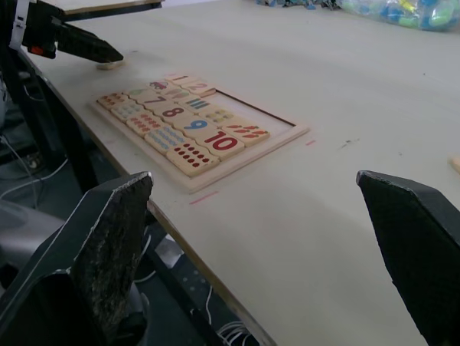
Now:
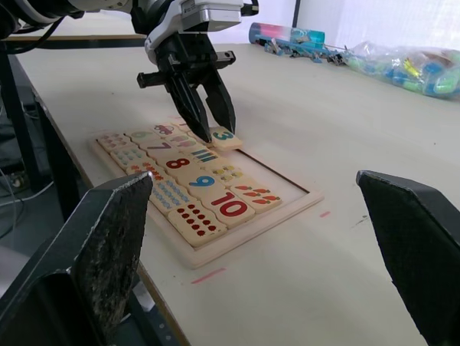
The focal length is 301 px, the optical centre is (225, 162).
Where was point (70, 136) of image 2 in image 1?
[72, 100]
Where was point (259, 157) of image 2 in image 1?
[250, 101]
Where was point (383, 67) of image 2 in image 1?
[377, 5]
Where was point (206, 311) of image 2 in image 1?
[202, 223]
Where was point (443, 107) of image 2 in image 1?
[438, 39]
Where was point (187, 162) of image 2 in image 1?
[182, 110]
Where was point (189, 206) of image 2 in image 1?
[184, 145]
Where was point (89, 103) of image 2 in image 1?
[87, 70]
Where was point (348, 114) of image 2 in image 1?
[339, 55]
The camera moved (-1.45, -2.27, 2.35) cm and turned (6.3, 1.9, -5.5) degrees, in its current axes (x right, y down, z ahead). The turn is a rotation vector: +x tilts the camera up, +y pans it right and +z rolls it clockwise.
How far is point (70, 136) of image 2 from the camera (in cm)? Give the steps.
In image 1: (72, 100)
Lens distortion: small
Corrected for the turn = (72, 100) rotated by (-6.3, -1.9, 5.5) degrees = (67, 118)
Parallax in y = 118 - 136 = -18 px
Pixels from centre = 118 - 162 = -44 px
Depth = (focal length * move down - pixels from centre * move ahead) / parallax = (301 * (-2.27) - (-44) * 2.35) / (-18) = (-683.27 - (-103.4)) / (-18) = -579.87 / (-18) = 32.2 cm
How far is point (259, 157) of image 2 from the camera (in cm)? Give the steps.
In image 1: (250, 101)
Lens distortion: small
Corrected for the turn = (250, 101) rotated by (-6.3, -1.9, 5.5) degrees = (244, 137)
Parallax in y = 137 - 157 = -20 px
Pixels from centre = 137 - 162 = -25 px
Depth = (focal length * move down - pixels from centre * move ahead) / parallax = (301 * (-2.27) - (-25) * 2.35) / (-20) = (-683.27 - (-58.75)) / (-20) = -624.52 / (-20) = 31.2 cm
